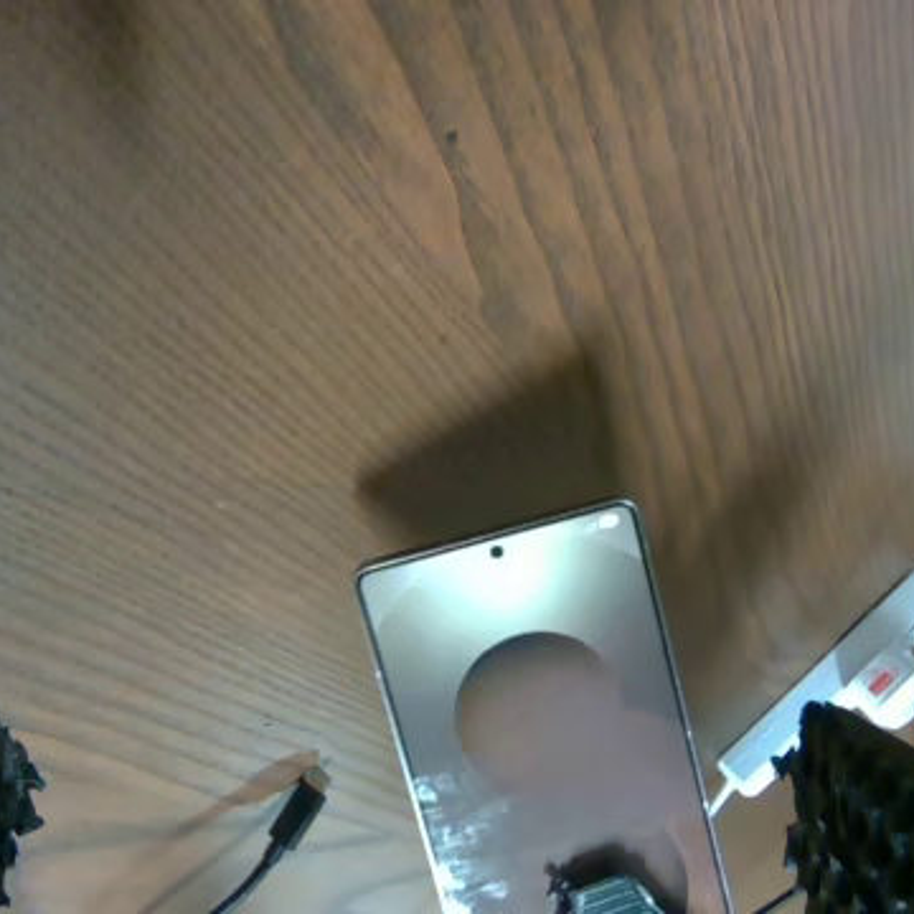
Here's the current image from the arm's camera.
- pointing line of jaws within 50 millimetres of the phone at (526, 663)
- no
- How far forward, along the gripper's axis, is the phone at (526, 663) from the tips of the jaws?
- The phone at (526, 663): 0.099 metres.
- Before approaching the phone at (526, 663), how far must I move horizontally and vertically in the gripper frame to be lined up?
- It's 0.026 metres to the right and 0.070 metres down in the gripper's frame.
